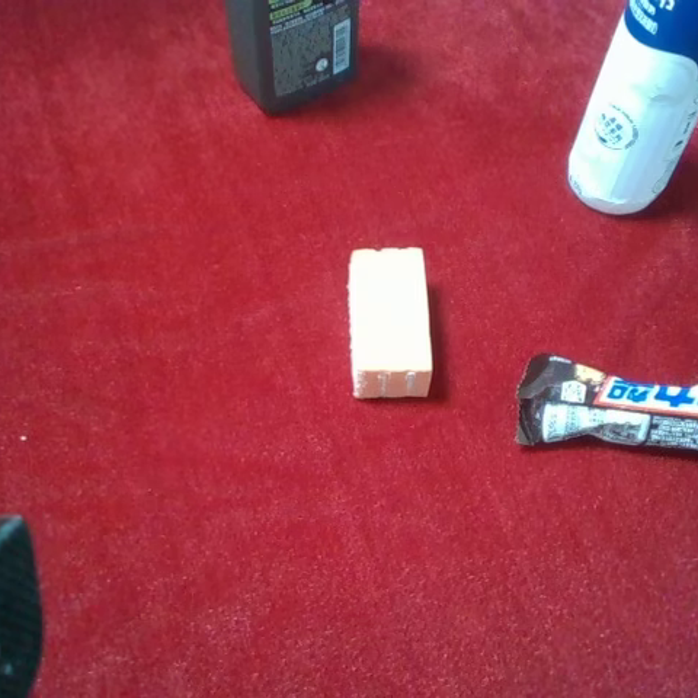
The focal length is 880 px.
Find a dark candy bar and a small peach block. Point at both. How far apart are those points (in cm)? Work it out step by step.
Dark candy bar: at (650, 415), depth ≈ 37.5 cm
Small peach block: at (388, 322), depth ≈ 39.1 cm
Difference across the image ≈ 11.6 cm
Depth difference = 39.1 - 37.5 = 1.6 cm
Distance = √(difference across the image² + depth difference²) = √(11.6² + 1.6²) = 11.7 cm
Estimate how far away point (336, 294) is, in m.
0.429
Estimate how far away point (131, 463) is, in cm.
37.9
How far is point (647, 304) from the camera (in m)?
0.432
